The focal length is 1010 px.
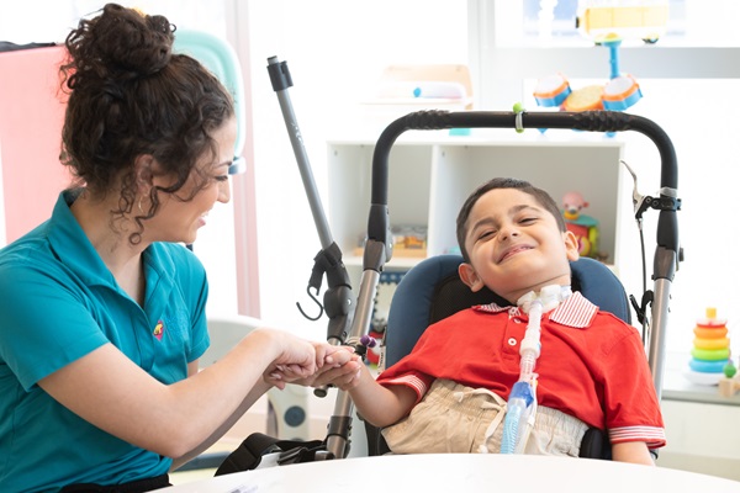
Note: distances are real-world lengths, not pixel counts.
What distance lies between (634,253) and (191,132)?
7.05 ft

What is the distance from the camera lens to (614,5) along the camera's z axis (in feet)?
9.80

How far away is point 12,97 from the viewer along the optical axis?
2695mm

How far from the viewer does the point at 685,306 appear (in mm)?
3213

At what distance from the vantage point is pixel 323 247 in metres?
2.19

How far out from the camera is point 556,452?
1509 mm

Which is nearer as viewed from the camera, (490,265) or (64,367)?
(64,367)

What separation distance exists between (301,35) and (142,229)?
2117mm

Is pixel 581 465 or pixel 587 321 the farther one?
pixel 587 321

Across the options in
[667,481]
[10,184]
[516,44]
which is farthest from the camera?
[516,44]

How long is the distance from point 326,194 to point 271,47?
1.76ft

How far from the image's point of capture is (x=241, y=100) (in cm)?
239

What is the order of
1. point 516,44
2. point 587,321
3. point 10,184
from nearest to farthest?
point 587,321, point 10,184, point 516,44

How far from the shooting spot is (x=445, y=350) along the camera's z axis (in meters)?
1.70

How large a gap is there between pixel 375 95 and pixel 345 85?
0.99 feet

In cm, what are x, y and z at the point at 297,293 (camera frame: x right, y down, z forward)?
(-25, 17, 355)

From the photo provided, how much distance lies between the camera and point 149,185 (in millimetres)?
1347

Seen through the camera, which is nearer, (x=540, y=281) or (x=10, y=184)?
(x=540, y=281)

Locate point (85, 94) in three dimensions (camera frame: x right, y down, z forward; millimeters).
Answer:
(-368, -197, 1306)

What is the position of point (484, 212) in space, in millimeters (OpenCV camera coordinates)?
(200, -60, 1770)

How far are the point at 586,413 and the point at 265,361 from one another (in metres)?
0.52

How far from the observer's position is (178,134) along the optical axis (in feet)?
4.33

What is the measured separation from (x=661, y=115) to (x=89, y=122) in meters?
2.27
